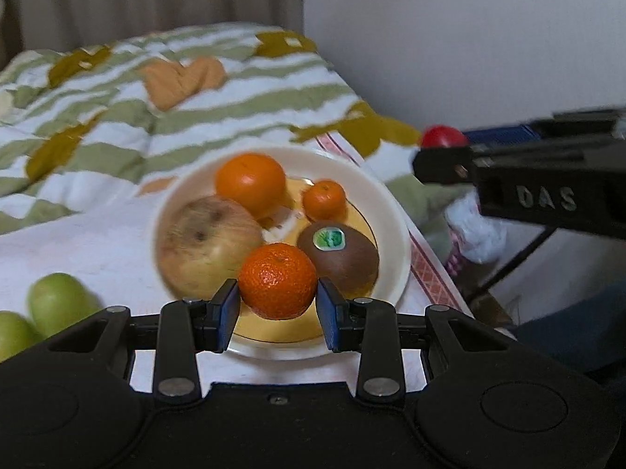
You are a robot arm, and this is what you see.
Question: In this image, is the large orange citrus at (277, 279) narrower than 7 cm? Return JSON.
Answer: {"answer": true}

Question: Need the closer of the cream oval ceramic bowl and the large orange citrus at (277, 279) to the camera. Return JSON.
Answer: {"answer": "large orange citrus"}

